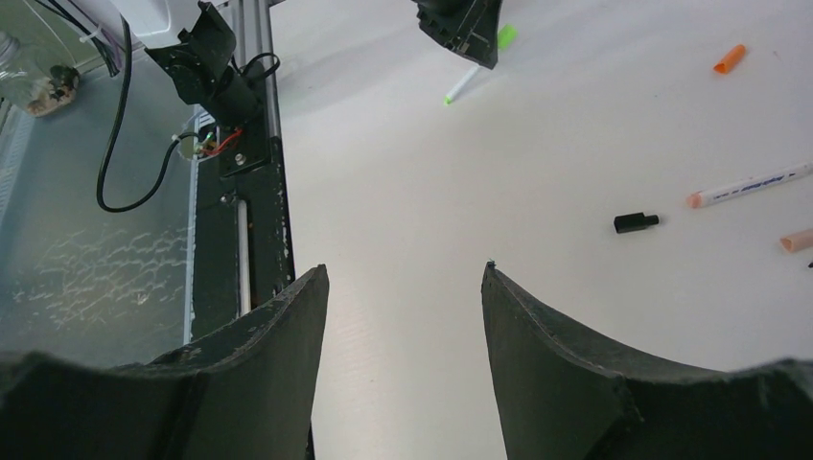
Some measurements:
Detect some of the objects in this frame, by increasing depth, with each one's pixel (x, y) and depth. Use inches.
white marker: [700, 199]; 13.7 in
black marker cap: [637, 221]; 13.9 in
orange marker cap: [728, 62]; 15.8 in
clear glass jar: [33, 79]; 27.3 in

